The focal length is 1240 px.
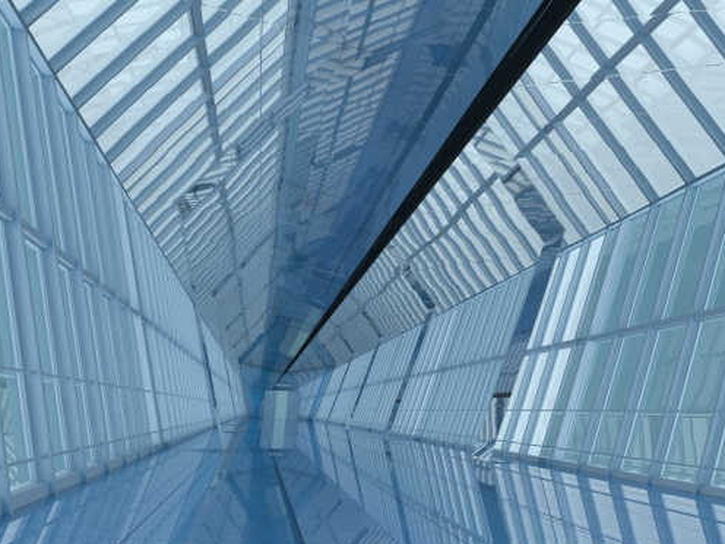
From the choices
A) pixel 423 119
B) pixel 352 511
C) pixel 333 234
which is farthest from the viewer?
pixel 333 234

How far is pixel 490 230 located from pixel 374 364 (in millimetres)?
39947

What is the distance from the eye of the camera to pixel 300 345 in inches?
2393

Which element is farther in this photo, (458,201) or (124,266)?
(124,266)

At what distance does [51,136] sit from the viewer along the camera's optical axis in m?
15.4

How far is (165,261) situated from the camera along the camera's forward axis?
940 inches

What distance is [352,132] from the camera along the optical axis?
14341 mm

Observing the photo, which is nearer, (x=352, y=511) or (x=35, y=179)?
(x=352, y=511)

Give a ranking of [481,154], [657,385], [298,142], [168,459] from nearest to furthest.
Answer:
[481,154]
[298,142]
[168,459]
[657,385]

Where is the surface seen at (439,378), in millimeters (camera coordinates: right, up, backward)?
(2639, -3382, -43634)

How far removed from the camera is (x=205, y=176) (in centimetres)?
2009

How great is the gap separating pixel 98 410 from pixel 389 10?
7.18 m

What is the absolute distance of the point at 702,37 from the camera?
10.1 m

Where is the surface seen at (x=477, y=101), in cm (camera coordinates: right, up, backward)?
(112, 166, -1220)

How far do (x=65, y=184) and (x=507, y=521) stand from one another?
7.60m

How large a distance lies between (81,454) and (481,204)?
7750 mm

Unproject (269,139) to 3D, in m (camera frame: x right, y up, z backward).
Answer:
(-1.18, 1.68, -15.99)

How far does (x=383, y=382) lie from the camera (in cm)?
6223

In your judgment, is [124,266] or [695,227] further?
[695,227]

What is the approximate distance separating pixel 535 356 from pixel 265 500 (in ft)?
44.1

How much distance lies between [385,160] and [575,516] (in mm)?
5797

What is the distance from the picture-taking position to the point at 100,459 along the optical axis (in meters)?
15.1

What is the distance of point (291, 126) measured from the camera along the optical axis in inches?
586
